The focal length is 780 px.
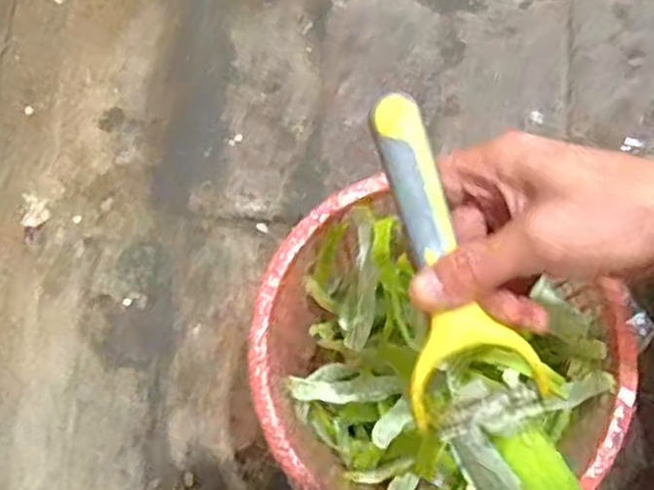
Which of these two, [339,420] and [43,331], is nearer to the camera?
[339,420]

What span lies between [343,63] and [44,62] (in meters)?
0.27

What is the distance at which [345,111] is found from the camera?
26.91 inches

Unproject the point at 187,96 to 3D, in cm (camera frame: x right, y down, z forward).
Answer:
(-12.3, -13.2, 69.9)

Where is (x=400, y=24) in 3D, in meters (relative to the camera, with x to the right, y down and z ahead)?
(0.066, -0.197, 0.698)

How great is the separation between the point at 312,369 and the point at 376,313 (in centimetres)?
6.3

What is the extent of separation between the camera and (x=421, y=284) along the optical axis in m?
0.32

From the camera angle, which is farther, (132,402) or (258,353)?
(132,402)

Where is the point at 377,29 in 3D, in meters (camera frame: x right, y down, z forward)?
(0.045, -0.193, 0.699)

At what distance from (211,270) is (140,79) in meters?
0.19

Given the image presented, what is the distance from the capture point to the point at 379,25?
2.296 feet

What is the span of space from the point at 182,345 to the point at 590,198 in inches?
16.68

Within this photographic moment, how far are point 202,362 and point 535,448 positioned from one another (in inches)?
14.72

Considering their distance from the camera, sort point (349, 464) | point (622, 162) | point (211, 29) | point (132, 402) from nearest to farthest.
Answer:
point (622, 162) → point (349, 464) → point (132, 402) → point (211, 29)

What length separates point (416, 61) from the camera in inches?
27.29

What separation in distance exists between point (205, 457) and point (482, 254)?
39.4 centimetres

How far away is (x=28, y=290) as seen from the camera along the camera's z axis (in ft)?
2.20

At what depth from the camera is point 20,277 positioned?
2.200ft

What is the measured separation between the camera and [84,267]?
0.65m

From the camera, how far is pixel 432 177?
331mm

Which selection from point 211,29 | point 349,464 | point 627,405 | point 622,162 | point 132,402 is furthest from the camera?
point 211,29

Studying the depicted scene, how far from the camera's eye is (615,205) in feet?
0.95
